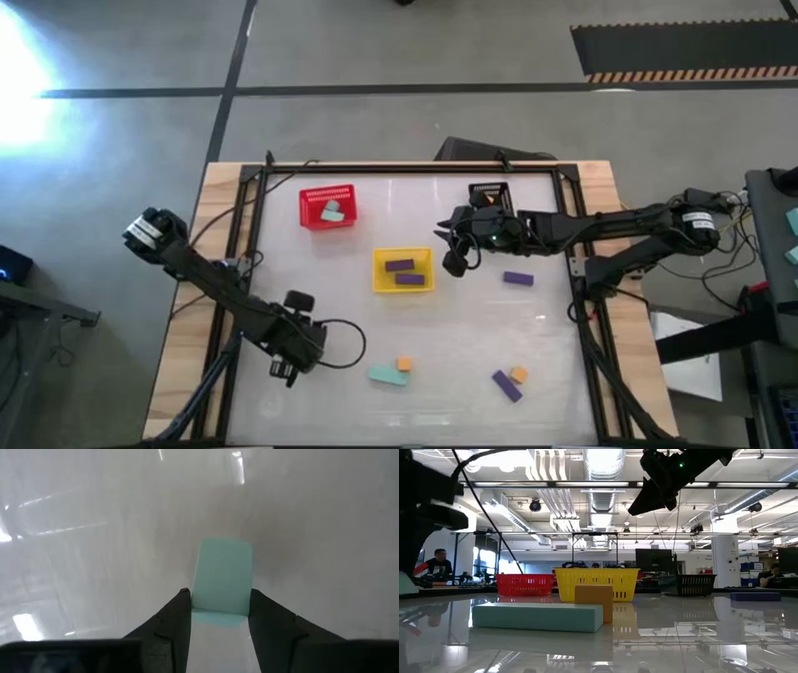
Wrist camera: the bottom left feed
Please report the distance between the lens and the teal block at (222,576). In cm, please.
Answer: 10.0
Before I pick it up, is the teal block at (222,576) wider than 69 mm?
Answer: no
